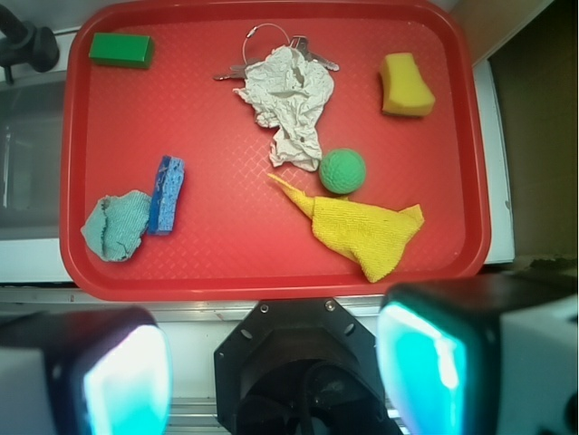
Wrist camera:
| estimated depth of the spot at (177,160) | 255 mm |
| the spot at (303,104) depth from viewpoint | 256 mm |
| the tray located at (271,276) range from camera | 279 mm |
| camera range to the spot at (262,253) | 279 mm |
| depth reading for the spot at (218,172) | 279 mm |
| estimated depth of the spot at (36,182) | 270 mm |
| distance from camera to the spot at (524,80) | 278 mm |
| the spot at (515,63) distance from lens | 284 mm |
